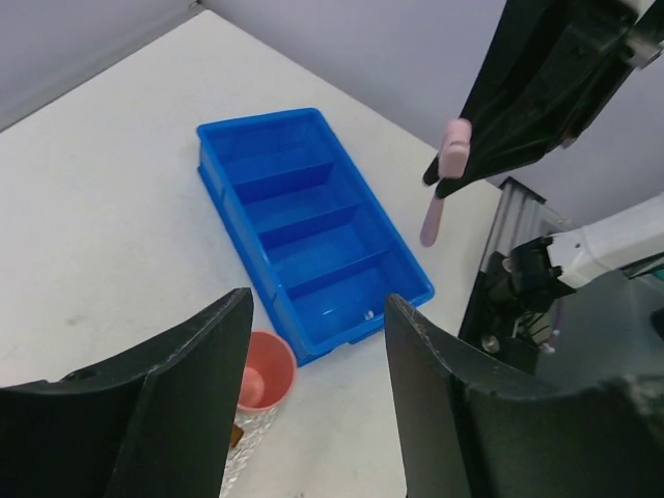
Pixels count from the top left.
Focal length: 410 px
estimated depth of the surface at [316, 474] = 46.7 centimeters
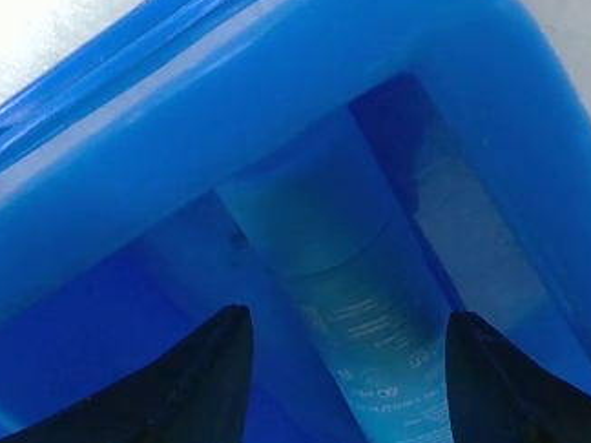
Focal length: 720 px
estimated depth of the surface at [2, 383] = 11.9 centimeters
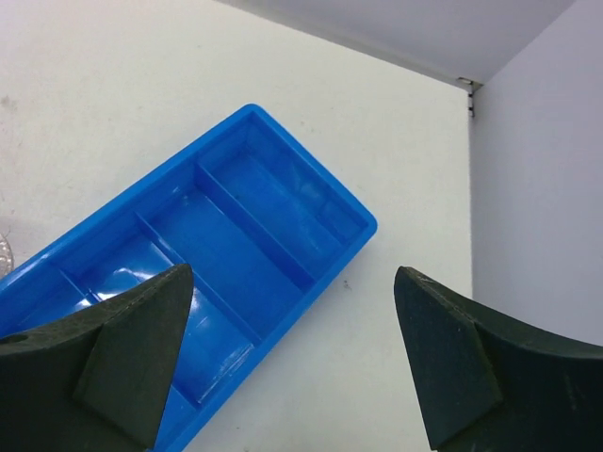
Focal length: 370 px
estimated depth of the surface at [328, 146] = 52.2 centimeters
